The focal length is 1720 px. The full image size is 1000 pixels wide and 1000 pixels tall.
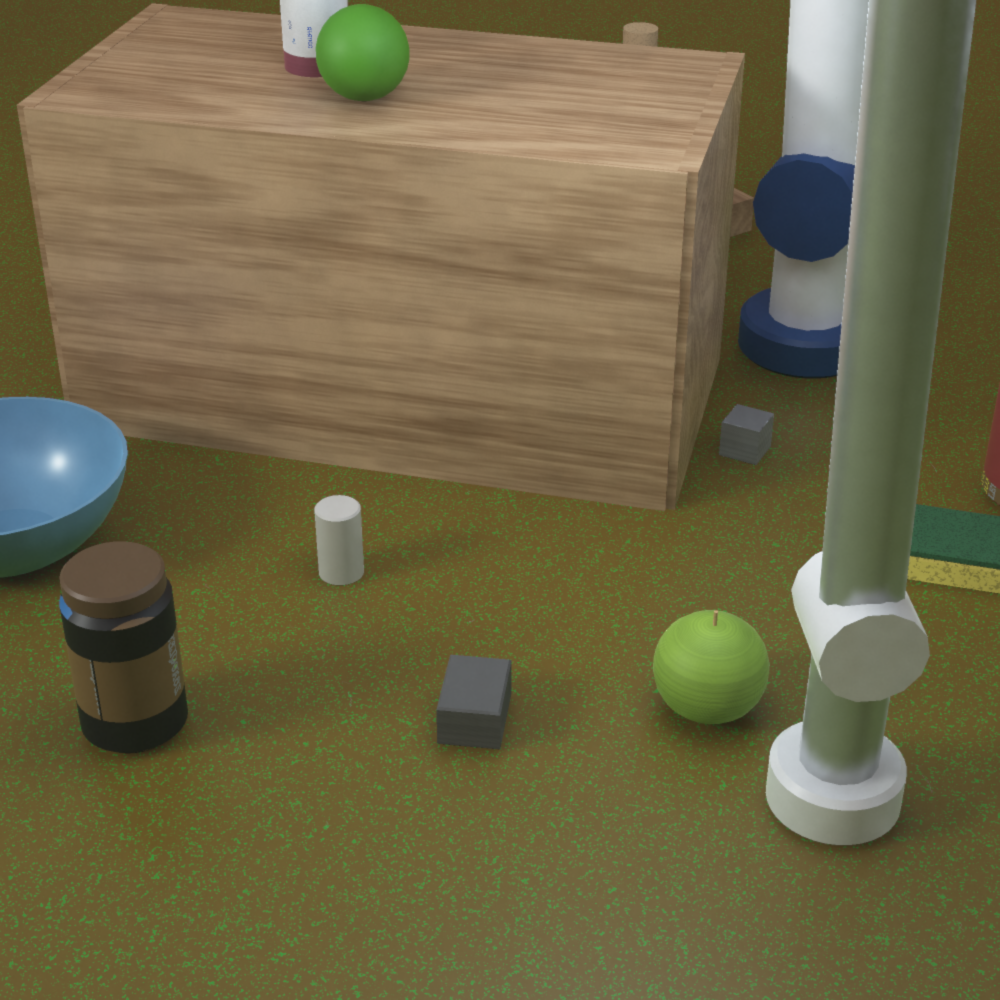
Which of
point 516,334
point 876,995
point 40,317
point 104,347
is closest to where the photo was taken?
point 876,995

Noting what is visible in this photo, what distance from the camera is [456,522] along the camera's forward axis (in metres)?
1.263

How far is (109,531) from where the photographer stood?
4.110 ft

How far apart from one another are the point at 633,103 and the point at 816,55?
0.176 metres

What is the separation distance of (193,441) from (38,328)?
0.837ft

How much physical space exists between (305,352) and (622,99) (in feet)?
0.971

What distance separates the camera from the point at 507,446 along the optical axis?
1.279 meters

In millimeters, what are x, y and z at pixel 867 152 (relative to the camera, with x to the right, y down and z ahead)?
(167, -158, 781)

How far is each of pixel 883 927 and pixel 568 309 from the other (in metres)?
0.480

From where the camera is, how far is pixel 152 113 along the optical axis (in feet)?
3.989

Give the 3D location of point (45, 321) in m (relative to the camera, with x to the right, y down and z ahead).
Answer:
(-0.402, -0.158, 1.524)

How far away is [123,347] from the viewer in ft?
4.319

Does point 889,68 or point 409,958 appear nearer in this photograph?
point 889,68

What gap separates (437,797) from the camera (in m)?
1.023

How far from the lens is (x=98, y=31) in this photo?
2.173 meters

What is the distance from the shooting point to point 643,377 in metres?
1.219

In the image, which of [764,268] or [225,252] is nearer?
[225,252]
